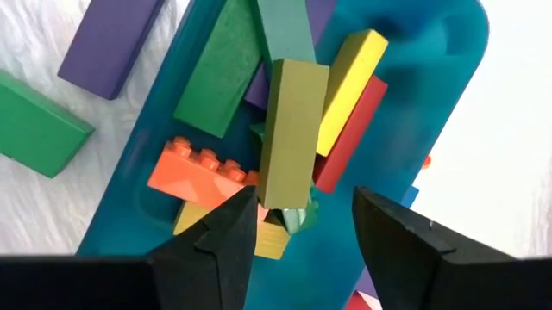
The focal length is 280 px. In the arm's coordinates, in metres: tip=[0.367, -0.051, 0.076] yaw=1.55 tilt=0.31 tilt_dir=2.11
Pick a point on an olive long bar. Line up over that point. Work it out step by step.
Olive long bar: pixel (293, 141)
Going straight down, the gripper lands at: (281, 180)
Gap right in the picture ≈ 0.006 m
Gap up in the picture ≈ 0.019 m
Picture right, in the arm's axes = (cos(yaw), sin(yaw)) = (cos(1.55), sin(1.55)) = (0.021, 1.000)
Picture up, in the arm's axes = (-sin(yaw), cos(yaw)) = (-1.000, 0.021)
Move = gap right · picture right + gap up · picture up = 0.006 · (0.021, 1.000) + 0.019 · (-1.000, 0.021) = (-0.019, 0.006) m
Target = tip + move = (0.367, -0.051) + (-0.019, 0.006) = (0.348, -0.045) m
Distance to move = √((-0.019)² + 0.006²) = 0.01992 m
Lined up to begin with (within 0.02 m)? 0.01992 < 0.02, so yes
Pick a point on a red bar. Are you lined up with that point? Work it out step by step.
Red bar: pixel (353, 137)
Going straight down, the gripper lands at: (281, 180)
Gap right in the picture ≈ 0.052 m
Gap up in the picture ≈ 0.017 m
Picture right, in the arm's axes = (cos(yaw), sin(yaw)) = (cos(1.55), sin(1.55)) = (0.021, 1.000)
Picture up, in the arm's axes = (-sin(yaw), cos(yaw)) = (-1.000, 0.021)
Move = gap right · picture right + gap up · picture up = 0.052 · (0.021, 1.000) + 0.017 · (-1.000, 0.021) = (-0.016, 0.052) m
Target = tip + move = (0.367, -0.051) + (-0.016, 0.052) = (0.351, 0.001) m
Distance to move = √((-0.016)² + 0.052²) = 0.054 m
Lined up (within 0.02 m)? 0.054 ≥ 0.02, so no
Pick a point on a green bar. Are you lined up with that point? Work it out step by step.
Green bar: pixel (222, 79)
Going straight down, the gripper lands at: (281, 180)
Gap right in the picture ≈ -0.025 m
Gap up in the picture ≈ 0.049 m
Picture right, in the arm's axes = (cos(yaw), sin(yaw)) = (cos(1.55), sin(1.55)) = (0.021, 1.000)
Picture up, in the arm's axes = (-sin(yaw), cos(yaw)) = (-1.000, 0.021)
Move = gap right · picture right + gap up · picture up = -0.025 · (0.021, 1.000) + 0.049 · (-1.000, 0.021) = (-0.050, -0.024) m
Target = tip + move = (0.367, -0.051) + (-0.050, -0.024) = (0.317, -0.075) m
Distance to move = √((-0.050)² + (-0.024)²) = 0.055 m
Lined up (within 0.02 m)? 0.055 ≥ 0.02, so no
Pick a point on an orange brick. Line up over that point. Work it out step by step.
Orange brick: pixel (200, 170)
Going straight down, the gripper lands at: (281, 180)
Gap right in the picture ≈ -0.039 m
Gap up in the picture ≈ 0.004 m
Picture right, in the arm's axes = (cos(yaw), sin(yaw)) = (cos(1.55), sin(1.55)) = (0.021, 1.000)
Picture up, in the arm's axes = (-sin(yaw), cos(yaw)) = (-1.000, 0.021)
Move = gap right · picture right + gap up · picture up = -0.039 · (0.021, 1.000) + 0.004 · (-1.000, 0.021) = (-0.005, -0.039) m
Target = tip + move = (0.367, -0.051) + (-0.005, -0.039) = (0.362, -0.090) m
Distance to move = √((-0.005)² + (-0.039)²) = 0.039 m
Lined up to begin with (within 0.02 m)? 0.039 ≥ 0.02, so no
